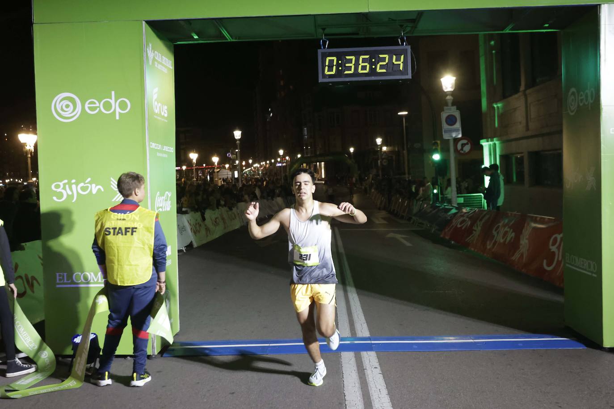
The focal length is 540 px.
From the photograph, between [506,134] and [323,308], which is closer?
[323,308]

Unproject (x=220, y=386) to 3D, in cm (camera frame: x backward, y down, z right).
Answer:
(-497, 169, -80)

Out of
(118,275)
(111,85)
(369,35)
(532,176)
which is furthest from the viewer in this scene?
(532,176)

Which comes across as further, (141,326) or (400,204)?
(400,204)

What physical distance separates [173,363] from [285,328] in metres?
1.70

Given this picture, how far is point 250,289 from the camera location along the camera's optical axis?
31.6 feet

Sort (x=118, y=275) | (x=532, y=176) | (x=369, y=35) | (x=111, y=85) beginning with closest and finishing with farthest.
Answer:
1. (x=118, y=275)
2. (x=111, y=85)
3. (x=369, y=35)
4. (x=532, y=176)

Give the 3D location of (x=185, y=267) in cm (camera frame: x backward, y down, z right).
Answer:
(-1243, 147, -283)

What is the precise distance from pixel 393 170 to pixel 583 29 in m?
63.2

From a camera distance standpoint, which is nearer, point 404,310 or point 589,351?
point 589,351

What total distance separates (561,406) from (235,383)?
9.23 feet

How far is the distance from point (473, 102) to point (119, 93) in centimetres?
3894

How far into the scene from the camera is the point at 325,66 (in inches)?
263

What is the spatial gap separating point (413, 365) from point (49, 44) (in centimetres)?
513

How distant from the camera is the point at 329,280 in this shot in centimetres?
496

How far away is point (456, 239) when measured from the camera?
15367 mm

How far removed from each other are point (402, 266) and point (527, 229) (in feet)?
8.80

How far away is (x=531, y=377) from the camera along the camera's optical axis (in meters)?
4.97

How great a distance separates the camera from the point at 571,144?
251 inches

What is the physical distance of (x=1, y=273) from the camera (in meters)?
5.25

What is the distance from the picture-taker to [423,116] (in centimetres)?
4303

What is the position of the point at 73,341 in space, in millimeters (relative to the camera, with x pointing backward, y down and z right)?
(-5535, 1416, -2419)

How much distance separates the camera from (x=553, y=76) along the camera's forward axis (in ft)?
65.5
